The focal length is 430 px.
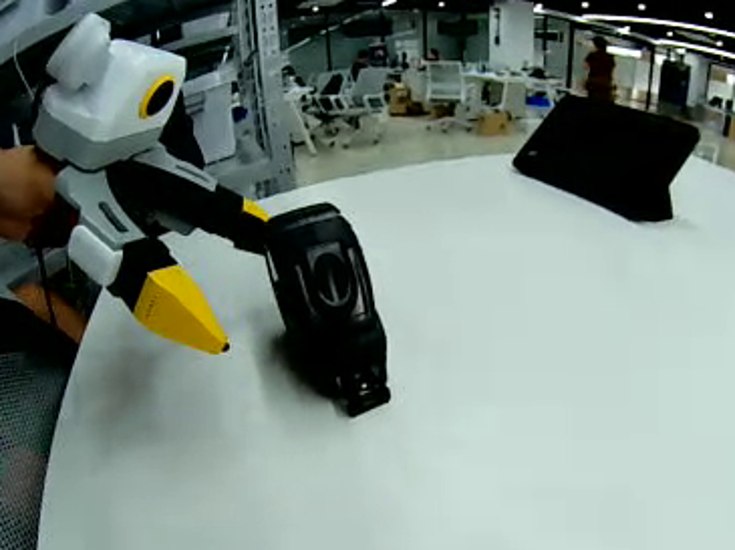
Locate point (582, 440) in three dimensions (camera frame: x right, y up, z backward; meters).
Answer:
(0.101, -0.076, -0.171)

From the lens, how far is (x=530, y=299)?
27.8 cm

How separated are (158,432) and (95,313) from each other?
0.695ft

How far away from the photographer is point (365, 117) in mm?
4312

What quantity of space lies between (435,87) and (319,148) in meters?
1.374

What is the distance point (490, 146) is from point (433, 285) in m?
3.515

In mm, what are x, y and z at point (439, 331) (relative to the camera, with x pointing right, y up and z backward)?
(44, -34, -256)

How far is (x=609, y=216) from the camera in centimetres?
40.6

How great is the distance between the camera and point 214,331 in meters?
0.181

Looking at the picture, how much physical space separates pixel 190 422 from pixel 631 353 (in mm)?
262

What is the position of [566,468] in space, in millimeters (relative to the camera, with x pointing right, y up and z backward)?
(87, -84, -159)

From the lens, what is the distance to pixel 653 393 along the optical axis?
189mm

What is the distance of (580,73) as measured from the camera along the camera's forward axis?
4.790 m

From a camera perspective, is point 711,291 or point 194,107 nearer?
point 711,291

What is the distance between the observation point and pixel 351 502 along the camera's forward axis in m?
0.162

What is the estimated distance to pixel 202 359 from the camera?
0.263m

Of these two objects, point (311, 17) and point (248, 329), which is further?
point (311, 17)

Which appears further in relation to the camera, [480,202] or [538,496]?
[480,202]

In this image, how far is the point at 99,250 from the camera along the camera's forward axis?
0.554 ft

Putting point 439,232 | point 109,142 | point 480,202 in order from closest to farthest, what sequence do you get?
1. point 109,142
2. point 439,232
3. point 480,202

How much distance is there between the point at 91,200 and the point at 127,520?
0.506 feet

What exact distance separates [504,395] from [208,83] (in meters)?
1.085

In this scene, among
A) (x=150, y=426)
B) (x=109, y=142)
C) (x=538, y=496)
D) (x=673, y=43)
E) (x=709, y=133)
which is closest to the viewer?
(x=538, y=496)
